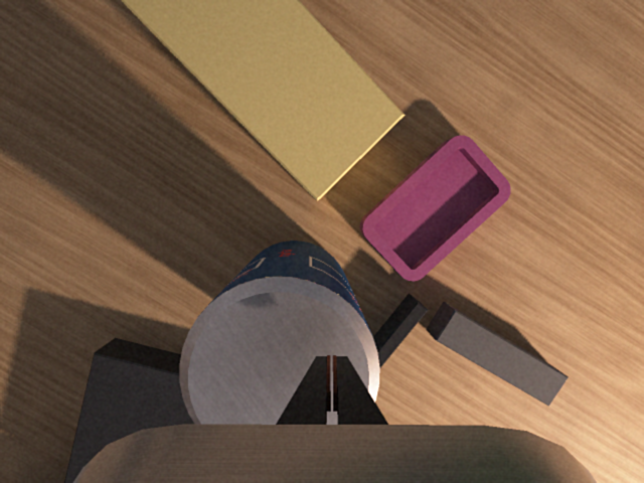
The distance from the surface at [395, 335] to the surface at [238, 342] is 12.7 cm.
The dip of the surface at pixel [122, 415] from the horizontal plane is 0°.
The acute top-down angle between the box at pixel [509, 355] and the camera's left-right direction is 31°.
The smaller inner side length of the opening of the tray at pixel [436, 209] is 3.5 cm.
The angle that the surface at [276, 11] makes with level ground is 0°.
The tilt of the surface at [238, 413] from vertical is 90°.
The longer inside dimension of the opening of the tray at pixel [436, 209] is 6.9 cm.
